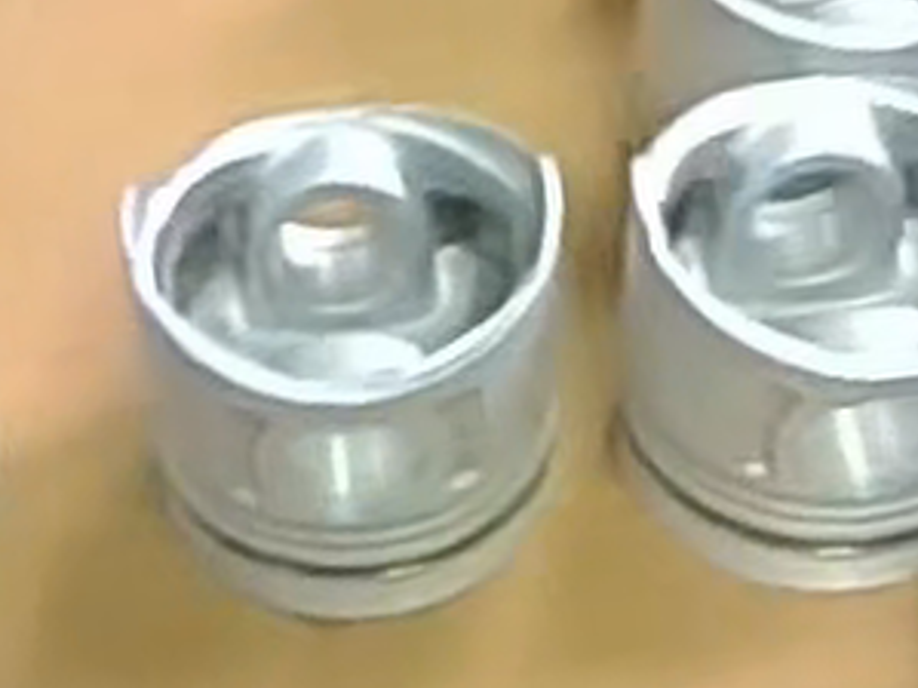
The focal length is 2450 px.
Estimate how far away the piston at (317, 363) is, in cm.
62.4
